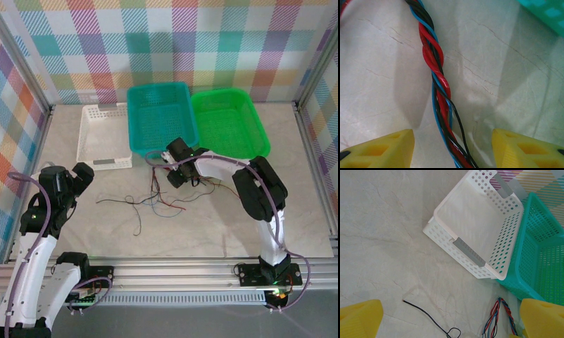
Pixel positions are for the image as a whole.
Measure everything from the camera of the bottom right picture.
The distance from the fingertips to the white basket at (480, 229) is 0.358 m.
